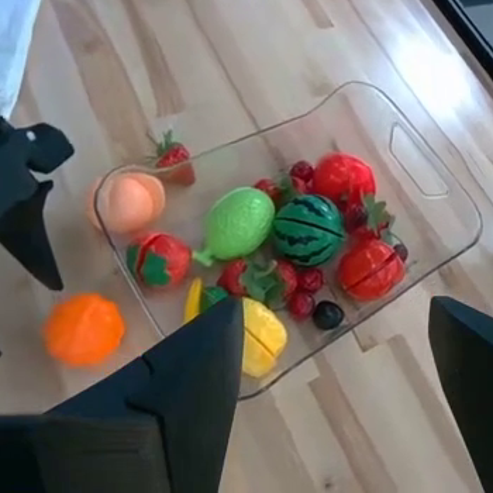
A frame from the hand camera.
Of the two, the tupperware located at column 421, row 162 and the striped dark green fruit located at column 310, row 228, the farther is the tupperware.
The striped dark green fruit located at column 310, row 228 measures 60 mm across.
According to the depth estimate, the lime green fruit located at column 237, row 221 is 369 mm from the camera.
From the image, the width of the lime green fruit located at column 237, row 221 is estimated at 51 mm.
